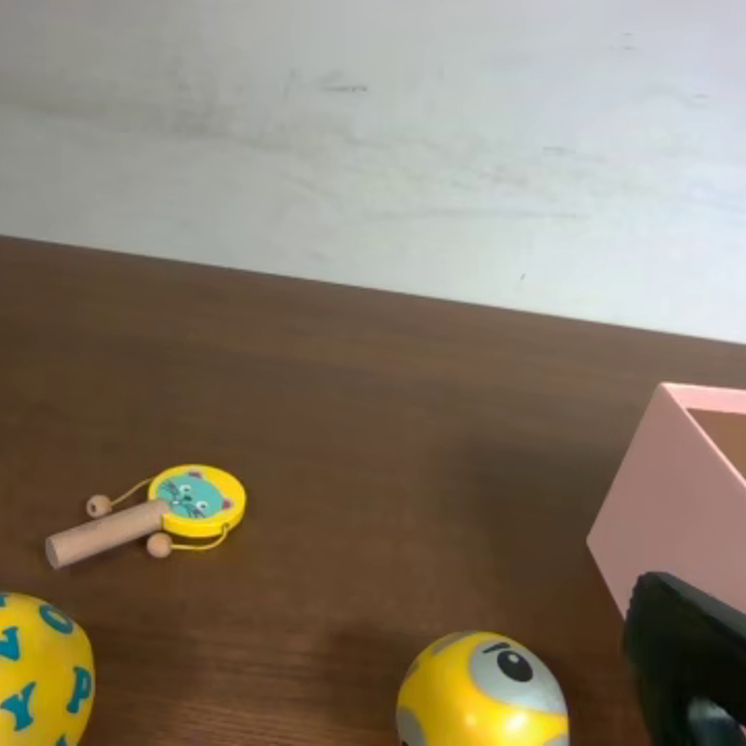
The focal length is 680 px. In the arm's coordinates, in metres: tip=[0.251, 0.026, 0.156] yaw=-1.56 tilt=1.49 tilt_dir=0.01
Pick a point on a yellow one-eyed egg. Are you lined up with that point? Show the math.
Yellow one-eyed egg: at (479, 695)
Where the gripper would land if lowered vertically: below the picture
Offset right in the picture ≈ 0.069 m
Offset up in the picture ≈ 0.069 m
Picture right, in the arm's axes = (cos(yaw), sin(yaw)) = (cos(-1.56), sin(-1.56)) = (0.011, -1.000)
Picture up, in the arm's axes = (-sin(yaw), cos(yaw)) = (1.000, 0.011)
Move = offset right · picture right + offset up · picture up = 0.069 · (0.011, -1.000) + 0.069 · (1.000, 0.011) = (0.070, -0.068) m
Target = tip + move = (0.251, 0.026) + (0.070, -0.068) = (0.321, -0.042) m
Length of the move = √(0.070² + (-0.068)²) = 0.098 m
Lined up (within 0.02 m)? 0.098 ≥ 0.02, so no
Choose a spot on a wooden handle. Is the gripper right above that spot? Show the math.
Wooden handle: at (100, 535)
Where the gripper would land if lowered vertically: below the picture
Offset right in the picture ≈ -0.079 m
Offset up in the picture ≈ 0.162 m
Picture right, in the arm's axes = (cos(yaw), sin(yaw)) = (cos(-1.56), sin(-1.56)) = (0.011, -1.000)
Picture up, in the arm's axes = (-sin(yaw), cos(yaw)) = (1.000, 0.011)
Move = offset right · picture right + offset up · picture up = -0.079 · (0.011, -1.000) + 0.162 · (1.000, 0.011) = (0.161, 0.081) m
Target = tip + move = (0.251, 0.026) + (0.161, 0.081) = (0.412, 0.107) m
Length of the move = √(0.161² + 0.081²) = 0.180 m
Lined up (within 0.02 m)? 0.180 ≥ 0.02, so no
